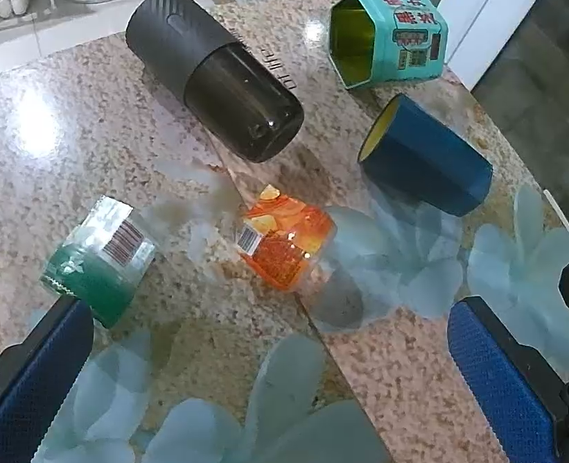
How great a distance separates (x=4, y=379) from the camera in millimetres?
72

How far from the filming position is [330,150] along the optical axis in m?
0.392

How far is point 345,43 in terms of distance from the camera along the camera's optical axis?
0.431 metres

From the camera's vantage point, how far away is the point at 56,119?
344mm

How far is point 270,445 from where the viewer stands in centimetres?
28.2

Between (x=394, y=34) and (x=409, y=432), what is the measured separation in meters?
0.343

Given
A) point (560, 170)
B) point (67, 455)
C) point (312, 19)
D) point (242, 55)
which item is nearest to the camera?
point (67, 455)

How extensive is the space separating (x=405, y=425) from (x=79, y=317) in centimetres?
28.4

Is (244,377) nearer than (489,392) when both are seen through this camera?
No

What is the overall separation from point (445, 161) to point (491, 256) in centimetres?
11.8

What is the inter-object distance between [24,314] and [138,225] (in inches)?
4.88

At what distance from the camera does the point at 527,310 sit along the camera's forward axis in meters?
0.368

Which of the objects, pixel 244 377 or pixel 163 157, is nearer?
pixel 244 377

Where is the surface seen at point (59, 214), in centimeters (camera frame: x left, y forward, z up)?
(18.4, 31.4, 1.0)

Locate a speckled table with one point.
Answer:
[23, 161]

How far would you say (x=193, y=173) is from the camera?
35.3 cm

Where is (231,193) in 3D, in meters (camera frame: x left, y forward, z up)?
(0.044, 0.354, 0.032)

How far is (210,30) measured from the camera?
1.067 ft
